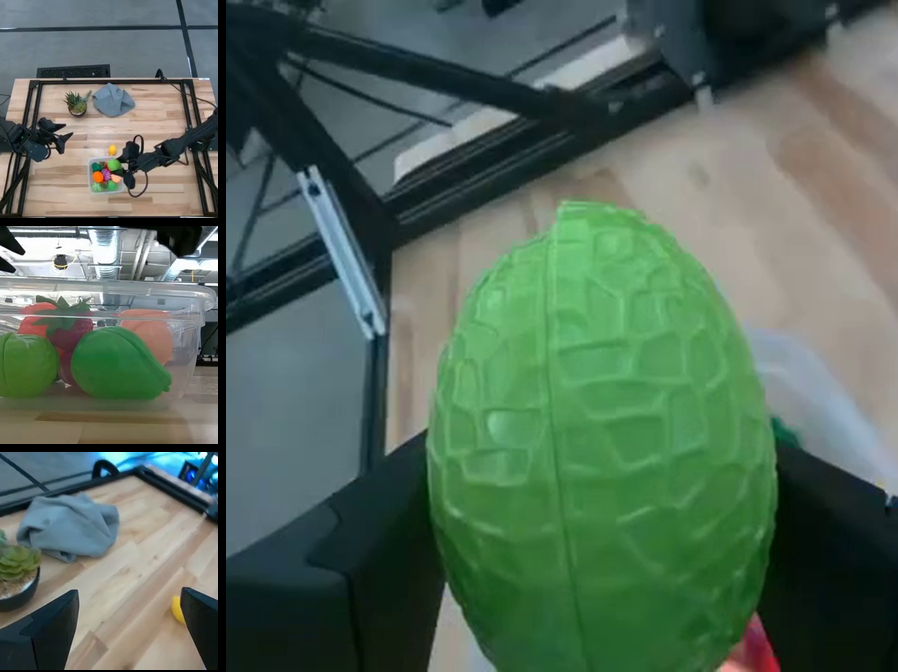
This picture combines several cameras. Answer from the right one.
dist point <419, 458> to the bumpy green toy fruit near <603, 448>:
31 millimetres
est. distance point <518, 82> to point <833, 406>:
364 millimetres
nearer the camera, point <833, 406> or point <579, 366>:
Point <579, 366>
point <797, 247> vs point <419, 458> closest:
Point <419, 458>
